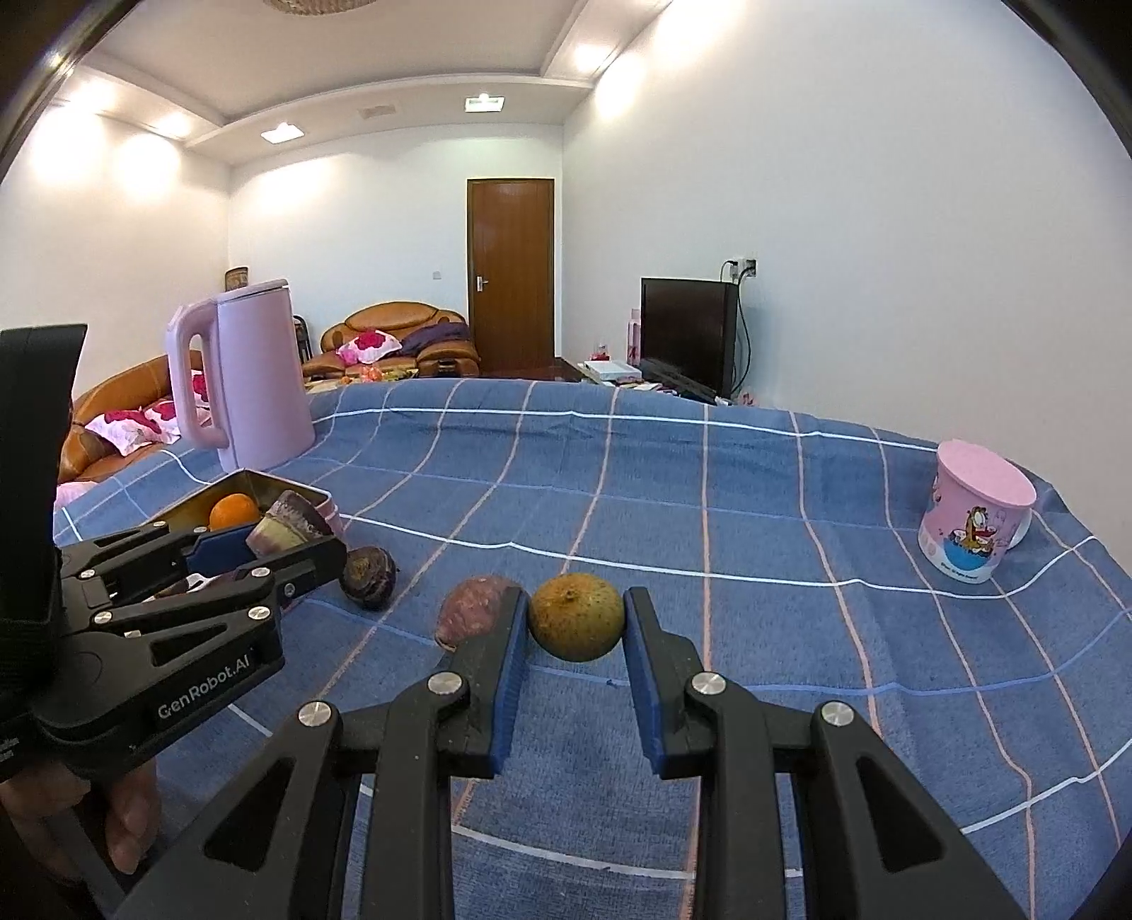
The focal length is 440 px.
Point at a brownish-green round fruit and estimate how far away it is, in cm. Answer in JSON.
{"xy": [575, 618], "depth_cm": 10.6}
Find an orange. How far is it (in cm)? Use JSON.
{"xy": [238, 509], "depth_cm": 27.0}
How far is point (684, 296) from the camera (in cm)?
167.6
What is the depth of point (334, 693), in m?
0.17
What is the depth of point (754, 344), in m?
1.52
